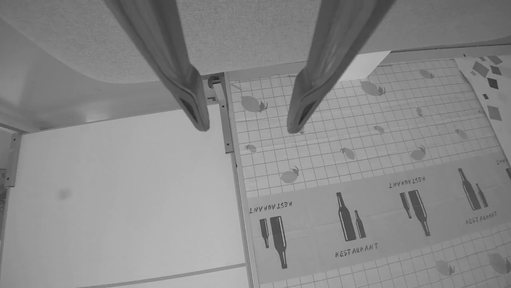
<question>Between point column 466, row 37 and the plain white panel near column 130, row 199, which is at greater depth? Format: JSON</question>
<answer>{"value": "plain white panel near column 130, row 199"}</answer>
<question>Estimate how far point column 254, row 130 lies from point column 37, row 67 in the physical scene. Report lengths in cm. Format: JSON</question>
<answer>{"value_cm": 88.5}</answer>
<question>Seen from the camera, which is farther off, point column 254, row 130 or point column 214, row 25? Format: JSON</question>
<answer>{"value": "point column 254, row 130"}</answer>
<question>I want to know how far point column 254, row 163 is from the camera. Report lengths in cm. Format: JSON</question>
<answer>{"value_cm": 81.8}</answer>
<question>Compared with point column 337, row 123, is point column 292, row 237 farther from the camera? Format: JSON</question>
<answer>{"value": false}</answer>
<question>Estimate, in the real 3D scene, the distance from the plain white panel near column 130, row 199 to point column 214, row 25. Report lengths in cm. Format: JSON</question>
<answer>{"value_cm": 93.8}</answer>
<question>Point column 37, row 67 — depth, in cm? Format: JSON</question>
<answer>{"value_cm": 72.6}</answer>
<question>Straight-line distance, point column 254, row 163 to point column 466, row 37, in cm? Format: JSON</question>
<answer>{"value_cm": 70.9}</answer>
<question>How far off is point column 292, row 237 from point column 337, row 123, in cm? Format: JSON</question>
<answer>{"value_cm": 52.3}</answer>
